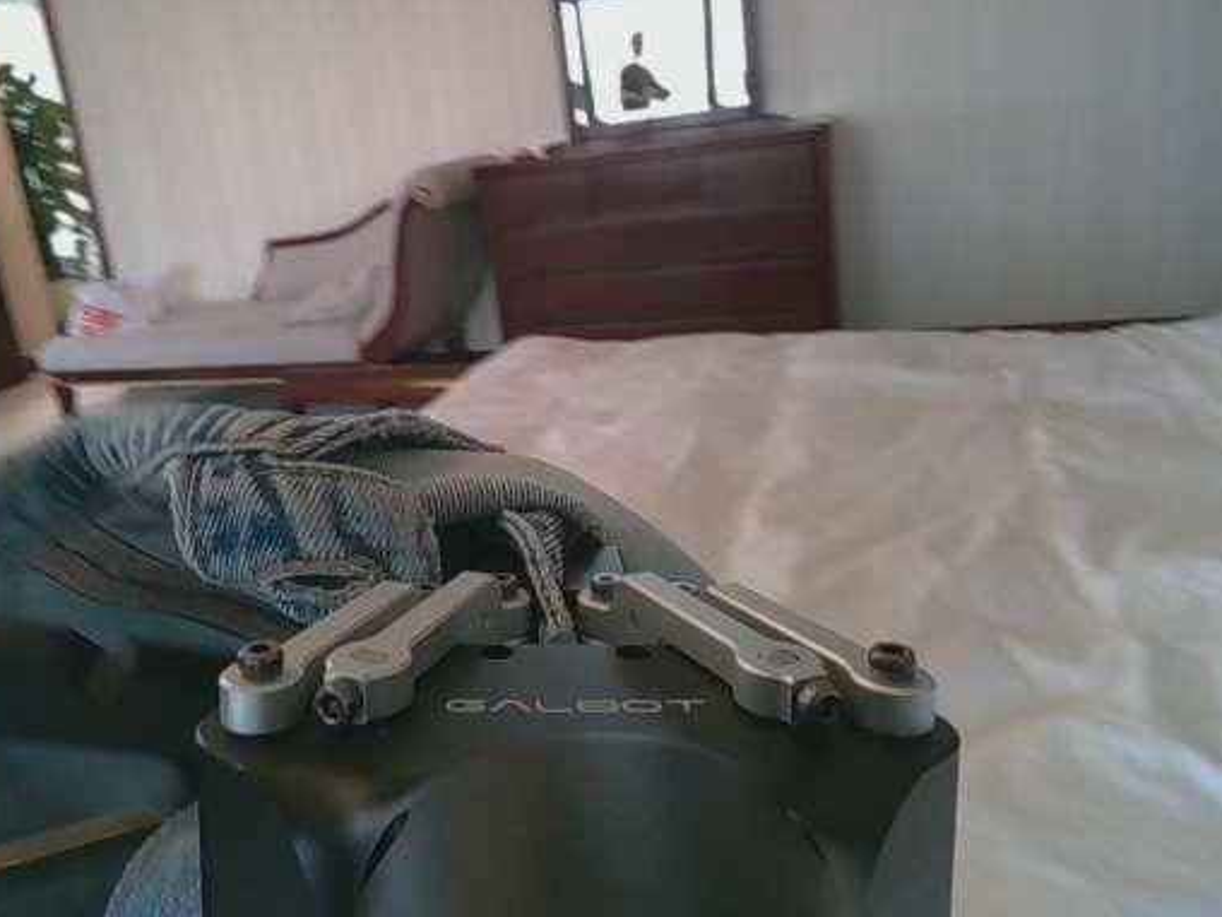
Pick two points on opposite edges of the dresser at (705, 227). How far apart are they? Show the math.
Physical span ≈ 111.4 cm
Edge pixels: (490, 239), (831, 221)
Apparent span = √((831 - 490)² + (239 - 221)²) = 341 px
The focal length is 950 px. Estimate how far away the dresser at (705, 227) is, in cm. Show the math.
Distance from the camera = focal length · physical span / apparent span = 950 · 111.4 / 341 = 310.4 cm
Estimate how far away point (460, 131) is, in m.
3.713
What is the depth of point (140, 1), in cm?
404.8
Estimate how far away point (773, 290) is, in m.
2.981
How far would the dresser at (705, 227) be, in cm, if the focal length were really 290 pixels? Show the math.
Distance from the camera = focal length · physical span / apparent span = 290 · 111.4 / 341 = 94.7 cm
